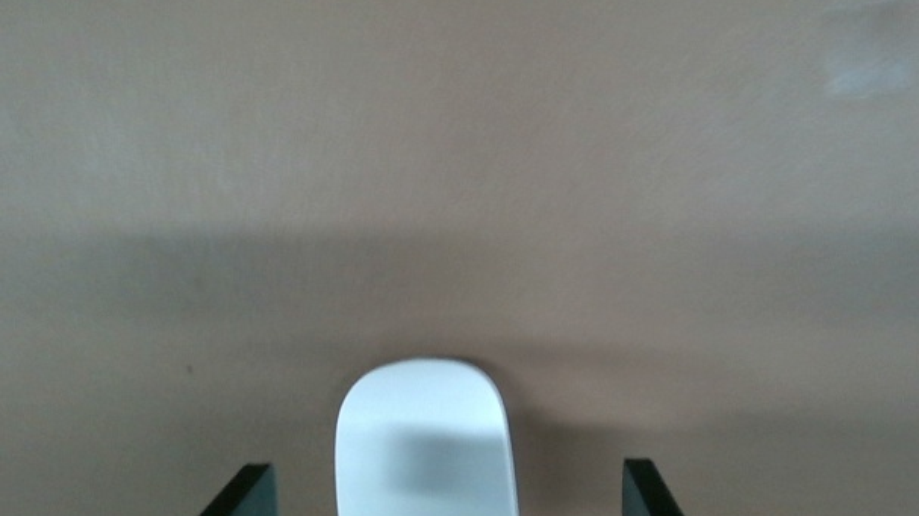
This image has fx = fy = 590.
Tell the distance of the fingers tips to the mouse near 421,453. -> 0.032 m.
